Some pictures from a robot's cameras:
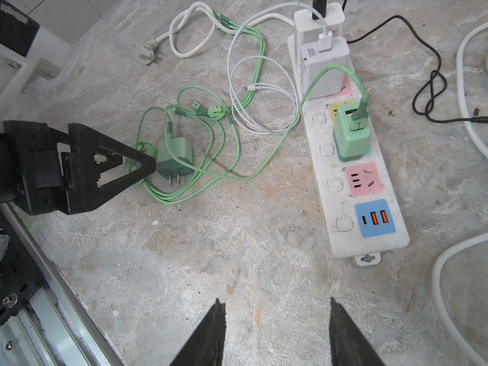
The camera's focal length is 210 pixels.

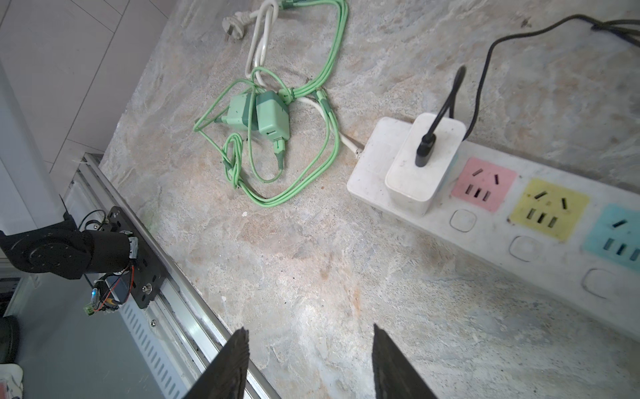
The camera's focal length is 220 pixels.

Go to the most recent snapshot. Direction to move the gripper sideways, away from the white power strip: left.
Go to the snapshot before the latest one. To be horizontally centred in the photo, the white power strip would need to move left.
